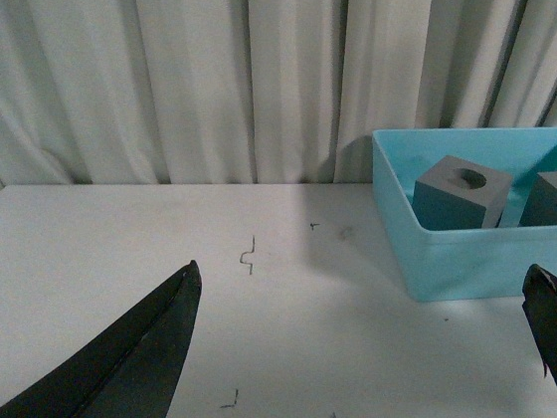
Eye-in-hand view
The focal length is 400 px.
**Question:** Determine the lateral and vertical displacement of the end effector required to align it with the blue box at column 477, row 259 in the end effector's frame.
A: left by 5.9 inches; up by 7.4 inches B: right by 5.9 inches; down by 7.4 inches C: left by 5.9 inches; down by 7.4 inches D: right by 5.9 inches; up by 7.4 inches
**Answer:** B

